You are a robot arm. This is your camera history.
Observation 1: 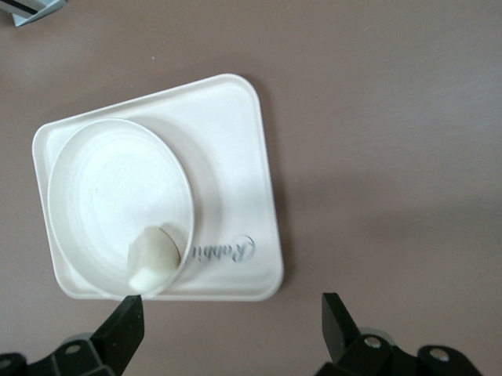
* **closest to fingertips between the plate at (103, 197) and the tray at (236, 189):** the tray
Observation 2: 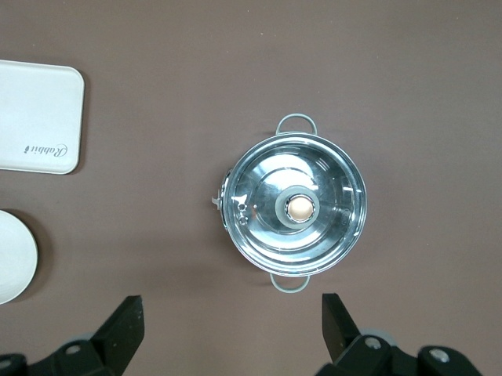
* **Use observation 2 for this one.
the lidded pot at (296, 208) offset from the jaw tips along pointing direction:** 29 centimetres
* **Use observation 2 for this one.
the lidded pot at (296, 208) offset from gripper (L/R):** right 8 centimetres
